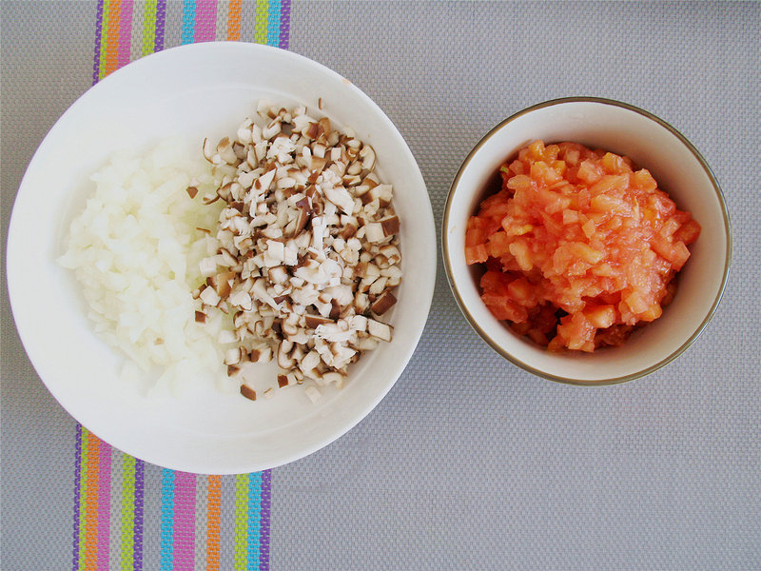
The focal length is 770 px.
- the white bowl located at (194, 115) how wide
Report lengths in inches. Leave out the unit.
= 7.2
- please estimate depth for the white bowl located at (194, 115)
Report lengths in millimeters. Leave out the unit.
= 342
